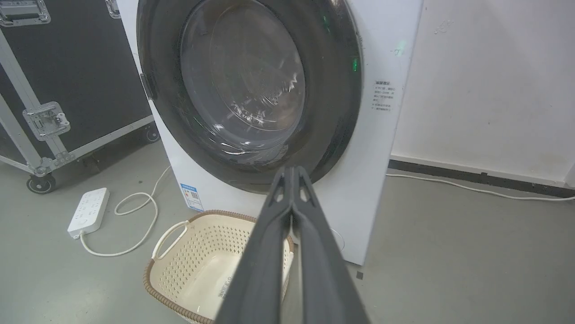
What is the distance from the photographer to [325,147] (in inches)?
14.82

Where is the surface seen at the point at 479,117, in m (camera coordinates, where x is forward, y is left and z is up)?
(0.742, -0.675, 0.150)

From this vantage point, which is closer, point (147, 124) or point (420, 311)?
point (420, 311)

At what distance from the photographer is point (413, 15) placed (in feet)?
0.92

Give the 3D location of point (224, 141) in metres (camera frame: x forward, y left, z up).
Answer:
(0.537, 0.150, 0.046)

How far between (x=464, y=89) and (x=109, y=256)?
4.188ft

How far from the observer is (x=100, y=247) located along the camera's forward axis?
69.9 centimetres

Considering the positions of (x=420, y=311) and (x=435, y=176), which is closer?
(x=420, y=311)

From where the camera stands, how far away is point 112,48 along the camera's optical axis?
992 mm

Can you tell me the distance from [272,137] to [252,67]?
0.16 metres

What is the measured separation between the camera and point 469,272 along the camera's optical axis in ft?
1.86

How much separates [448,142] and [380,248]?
0.50 meters

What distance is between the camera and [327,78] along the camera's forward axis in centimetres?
32.4

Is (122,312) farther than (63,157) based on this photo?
No

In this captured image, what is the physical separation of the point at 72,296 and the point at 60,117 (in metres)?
0.70

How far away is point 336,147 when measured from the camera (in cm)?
36.7

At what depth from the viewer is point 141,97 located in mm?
1169

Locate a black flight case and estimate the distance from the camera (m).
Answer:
[67, 67], 0.841 m
